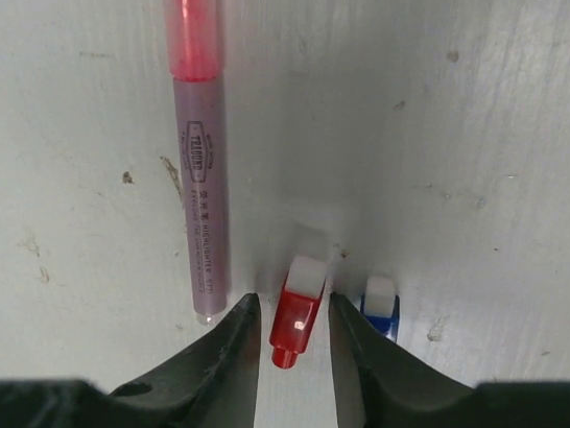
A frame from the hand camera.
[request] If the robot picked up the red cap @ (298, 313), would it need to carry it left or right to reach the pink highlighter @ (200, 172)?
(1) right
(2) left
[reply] 2
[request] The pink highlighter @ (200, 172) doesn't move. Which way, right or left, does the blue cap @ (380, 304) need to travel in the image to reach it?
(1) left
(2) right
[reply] 1
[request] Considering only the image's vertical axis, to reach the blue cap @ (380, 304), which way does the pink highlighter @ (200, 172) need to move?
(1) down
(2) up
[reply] 1
